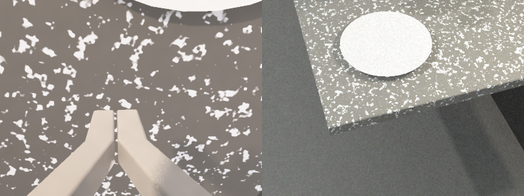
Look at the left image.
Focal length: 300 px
How far off is the spot at pixel (107, 189) from whoever took this picture?
A. 60.0 centimetres B. 27.1 centimetres C. 40.3 centimetres D. 18.3 centimetres
B
If you stretched a string from the spot at pixel (183, 108) straight to the spot at pixel (196, 128), how long would it be?
A. 2.3 centimetres B. 1.1 centimetres C. 4.5 centimetres
A
does the camera sit more than 30 centimetres from the spot at pixel (183, 108)
A. No B. Yes
A
